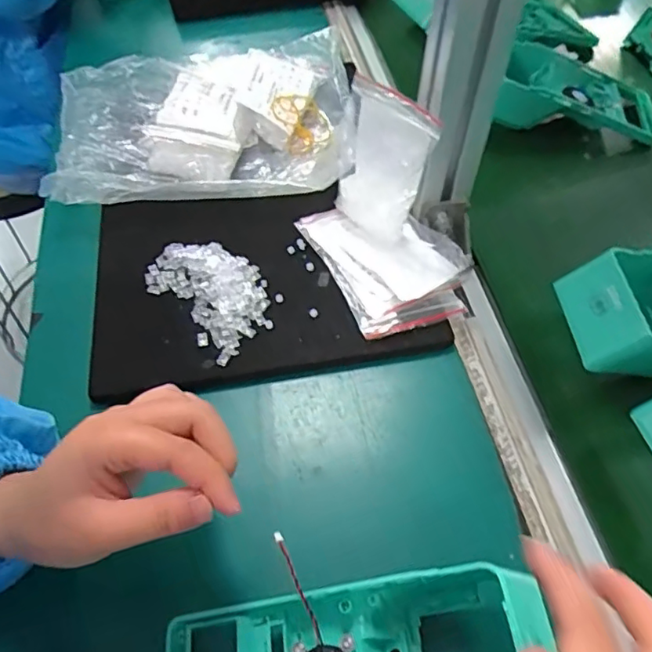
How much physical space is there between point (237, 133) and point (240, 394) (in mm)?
230

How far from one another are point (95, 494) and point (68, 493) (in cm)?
1.1

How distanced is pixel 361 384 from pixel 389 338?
1.50 inches

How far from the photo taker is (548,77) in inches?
22.84

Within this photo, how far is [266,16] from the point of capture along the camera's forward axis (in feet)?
2.243

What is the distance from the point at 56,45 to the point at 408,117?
1.930 feet

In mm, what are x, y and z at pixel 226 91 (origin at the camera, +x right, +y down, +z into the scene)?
(-86, -202, 490)

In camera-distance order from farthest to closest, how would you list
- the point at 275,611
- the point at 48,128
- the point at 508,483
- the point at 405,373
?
the point at 48,128 → the point at 405,373 → the point at 508,483 → the point at 275,611

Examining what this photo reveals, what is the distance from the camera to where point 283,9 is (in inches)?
27.13

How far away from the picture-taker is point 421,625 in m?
0.298

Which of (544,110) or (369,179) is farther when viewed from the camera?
(544,110)

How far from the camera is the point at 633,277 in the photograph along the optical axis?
413mm

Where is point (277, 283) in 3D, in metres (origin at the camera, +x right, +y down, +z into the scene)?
(-0.036, -0.032, 0.422)

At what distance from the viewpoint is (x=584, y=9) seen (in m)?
0.746

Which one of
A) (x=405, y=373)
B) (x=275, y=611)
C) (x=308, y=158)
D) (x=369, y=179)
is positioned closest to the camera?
(x=275, y=611)

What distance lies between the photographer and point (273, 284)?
421 mm

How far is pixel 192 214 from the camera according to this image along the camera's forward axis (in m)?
0.466

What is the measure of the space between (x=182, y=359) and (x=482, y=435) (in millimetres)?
204

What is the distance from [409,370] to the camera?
389mm

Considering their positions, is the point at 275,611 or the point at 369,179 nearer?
the point at 275,611

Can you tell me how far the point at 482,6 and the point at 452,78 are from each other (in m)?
0.043

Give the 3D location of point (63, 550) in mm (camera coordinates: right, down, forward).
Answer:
(-112, 96, 244)

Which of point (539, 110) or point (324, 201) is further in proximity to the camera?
point (539, 110)
